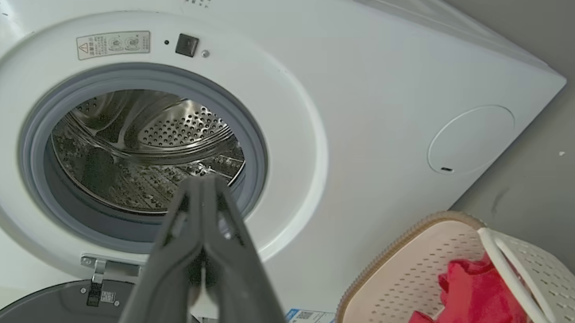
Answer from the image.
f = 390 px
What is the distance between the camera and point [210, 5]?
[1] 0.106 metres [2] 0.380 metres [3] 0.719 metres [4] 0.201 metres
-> 2
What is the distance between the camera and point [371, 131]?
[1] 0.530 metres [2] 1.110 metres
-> 1
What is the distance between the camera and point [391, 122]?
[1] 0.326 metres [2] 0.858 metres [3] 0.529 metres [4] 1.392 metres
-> 3
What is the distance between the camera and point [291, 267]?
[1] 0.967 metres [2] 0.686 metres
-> 2
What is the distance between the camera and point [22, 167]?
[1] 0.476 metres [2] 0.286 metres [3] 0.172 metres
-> 1
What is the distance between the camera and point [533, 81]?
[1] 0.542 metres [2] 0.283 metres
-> 1
